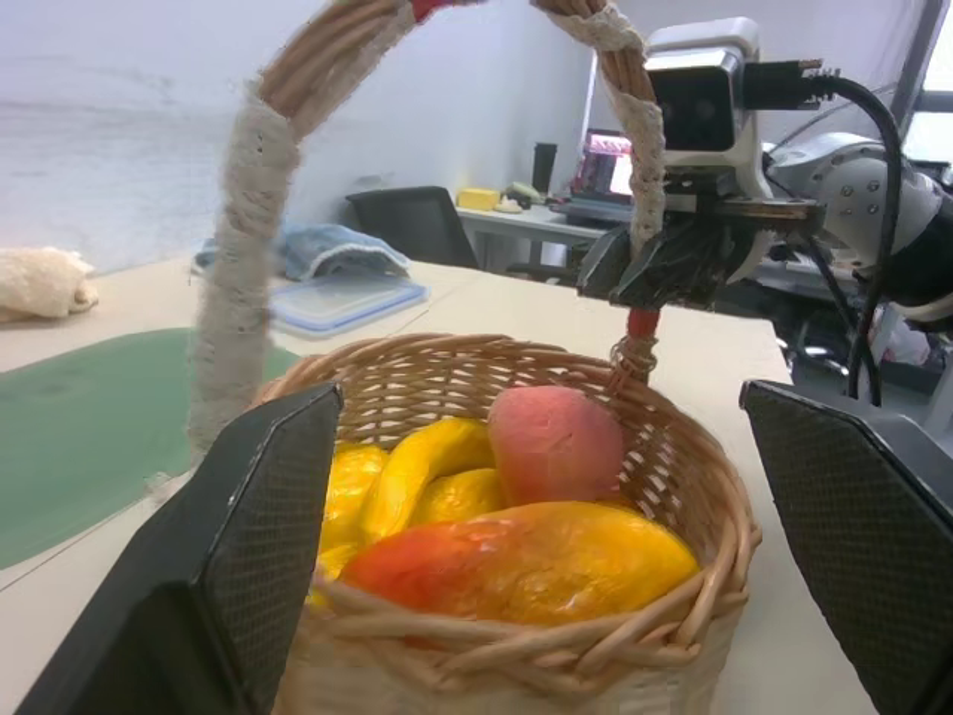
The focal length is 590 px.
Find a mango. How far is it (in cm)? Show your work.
Position in the image: (557, 562)
Endpoints: (347, 563), (697, 563)
Size in the image = 697 - 347 = 350 px
True size ≈ 11.9 cm
Distance = focal length * true size / size in the image = 590 * 11.9 / 350 = 20.1 cm
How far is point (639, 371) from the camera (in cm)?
28.5
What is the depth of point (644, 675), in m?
0.15
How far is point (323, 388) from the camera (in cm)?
9.8
